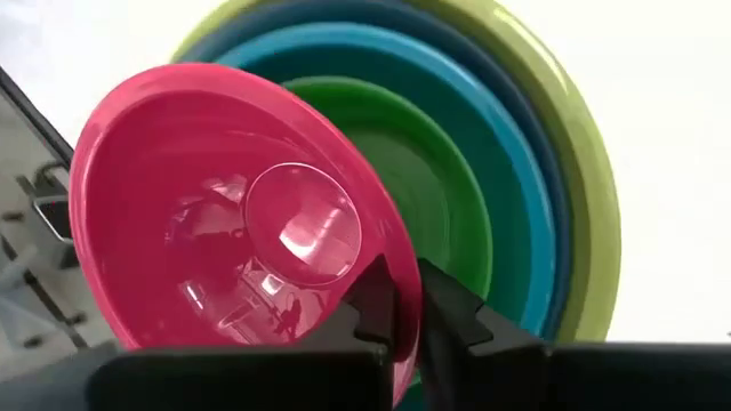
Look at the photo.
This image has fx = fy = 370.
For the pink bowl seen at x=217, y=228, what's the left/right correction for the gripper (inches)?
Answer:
2.8 in left to line up with the pink bowl seen at x=217, y=228.
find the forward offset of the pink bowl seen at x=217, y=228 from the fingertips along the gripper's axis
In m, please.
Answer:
Approx. 0.040 m.
